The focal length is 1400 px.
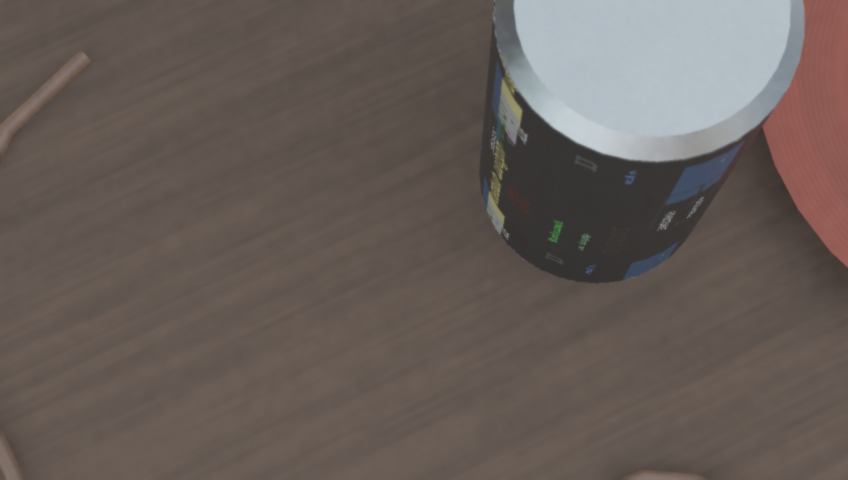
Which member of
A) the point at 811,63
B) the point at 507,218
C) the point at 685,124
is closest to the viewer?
the point at 685,124

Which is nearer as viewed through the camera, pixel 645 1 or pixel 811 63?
pixel 645 1

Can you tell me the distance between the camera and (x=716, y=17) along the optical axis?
0.294 m

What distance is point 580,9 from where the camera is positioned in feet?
0.967

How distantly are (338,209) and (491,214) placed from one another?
0.046 m

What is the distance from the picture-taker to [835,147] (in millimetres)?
403

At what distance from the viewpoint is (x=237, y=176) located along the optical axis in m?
0.414

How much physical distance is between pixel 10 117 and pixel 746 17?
0.225 metres

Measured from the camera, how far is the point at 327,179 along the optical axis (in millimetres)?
414

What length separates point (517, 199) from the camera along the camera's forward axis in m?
0.357

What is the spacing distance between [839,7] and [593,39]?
0.152m

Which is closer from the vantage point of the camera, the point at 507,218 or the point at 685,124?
the point at 685,124

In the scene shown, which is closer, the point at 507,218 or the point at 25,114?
the point at 507,218

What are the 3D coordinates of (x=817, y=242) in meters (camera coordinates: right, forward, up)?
(0.114, 0.407, -0.001)

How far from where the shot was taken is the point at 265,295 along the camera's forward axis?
405 millimetres

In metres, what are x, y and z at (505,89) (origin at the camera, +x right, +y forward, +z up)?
(0.018, 0.306, 0.033)

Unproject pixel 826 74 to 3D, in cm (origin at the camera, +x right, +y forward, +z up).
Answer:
(11.7, 40.9, 4.8)

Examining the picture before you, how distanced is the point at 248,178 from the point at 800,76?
164 millimetres

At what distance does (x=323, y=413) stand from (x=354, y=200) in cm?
6.3

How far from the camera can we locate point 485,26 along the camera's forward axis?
0.425 metres

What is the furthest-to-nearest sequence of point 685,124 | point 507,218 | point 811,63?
point 811,63
point 507,218
point 685,124

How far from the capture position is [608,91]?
11.42 inches

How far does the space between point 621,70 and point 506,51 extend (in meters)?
0.024
